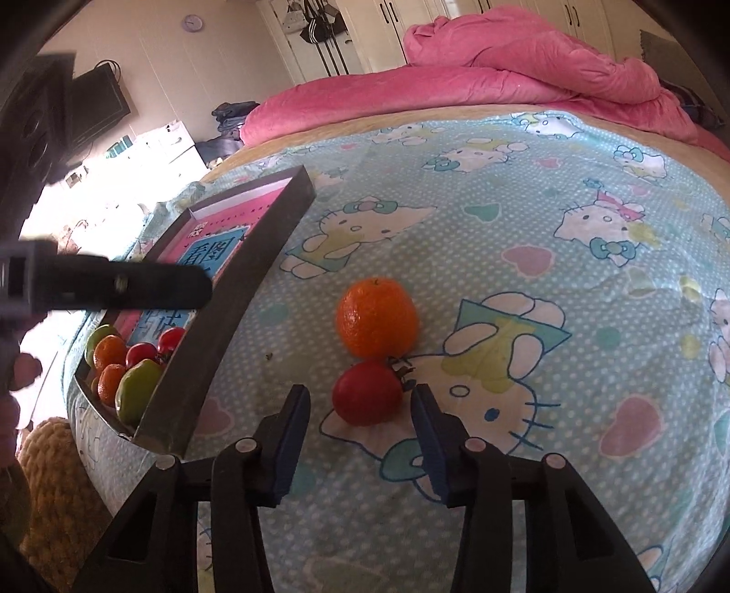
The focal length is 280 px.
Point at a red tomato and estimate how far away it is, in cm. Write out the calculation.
Position in the image: (368, 392)
Opposite edges: (333, 406), (400, 381)
Size in pixels = √((400 − 333)² + (406 − 381)²) = 72 px
Physical size ≈ 3.1 cm
Depth = focal length × physical size ÷ size in pixels = 280 × 3.1 ÷ 72 = 12.1 cm
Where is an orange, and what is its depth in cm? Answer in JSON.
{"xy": [376, 319], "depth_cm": 12.7}
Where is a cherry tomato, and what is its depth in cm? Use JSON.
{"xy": [171, 336], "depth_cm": 16.6}
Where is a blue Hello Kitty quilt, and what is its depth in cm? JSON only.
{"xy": [561, 258], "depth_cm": 14.4}
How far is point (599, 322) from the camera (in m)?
0.11
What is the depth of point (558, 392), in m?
0.10
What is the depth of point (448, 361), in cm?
13.3
